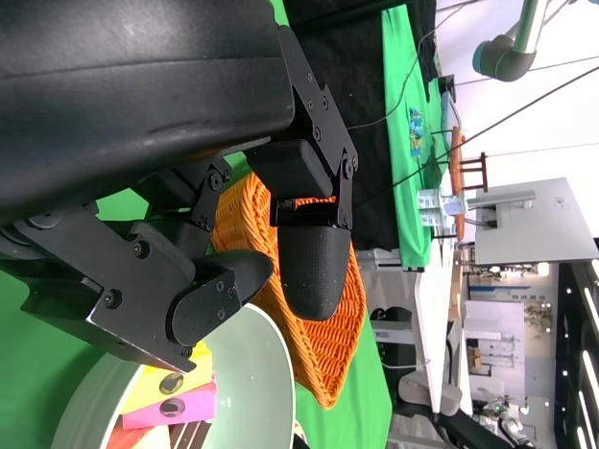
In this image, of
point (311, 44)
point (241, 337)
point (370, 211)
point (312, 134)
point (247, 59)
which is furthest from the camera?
point (370, 211)

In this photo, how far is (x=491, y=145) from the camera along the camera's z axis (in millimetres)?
2017

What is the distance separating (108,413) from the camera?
18.5cm

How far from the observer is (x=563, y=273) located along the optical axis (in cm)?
508.8

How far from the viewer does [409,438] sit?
316.8 cm

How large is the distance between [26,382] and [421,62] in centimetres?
117.4

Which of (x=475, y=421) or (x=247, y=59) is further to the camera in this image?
(x=475, y=421)

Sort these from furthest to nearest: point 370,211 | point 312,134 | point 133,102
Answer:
point 370,211, point 312,134, point 133,102

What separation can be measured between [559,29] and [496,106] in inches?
16.26

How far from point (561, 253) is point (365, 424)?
0.91 meters

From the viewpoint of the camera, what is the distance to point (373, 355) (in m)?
0.84

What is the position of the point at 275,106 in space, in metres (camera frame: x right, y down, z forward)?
(-0.006, -0.029, 0.092)

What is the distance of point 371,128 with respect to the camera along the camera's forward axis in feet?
3.00

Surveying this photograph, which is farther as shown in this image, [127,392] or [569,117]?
[569,117]

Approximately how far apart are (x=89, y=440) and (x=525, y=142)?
7.400 feet

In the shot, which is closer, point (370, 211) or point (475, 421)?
point (370, 211)

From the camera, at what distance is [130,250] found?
8.4cm

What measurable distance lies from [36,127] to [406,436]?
384.2 centimetres

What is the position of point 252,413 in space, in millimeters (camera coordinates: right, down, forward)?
(-43, 173, 341)

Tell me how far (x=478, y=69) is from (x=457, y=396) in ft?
5.04

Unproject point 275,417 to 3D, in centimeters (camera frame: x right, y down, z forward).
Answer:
(-2.2, 17.5, 33.6)

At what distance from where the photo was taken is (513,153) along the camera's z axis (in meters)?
2.02

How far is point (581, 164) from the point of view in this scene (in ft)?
6.39
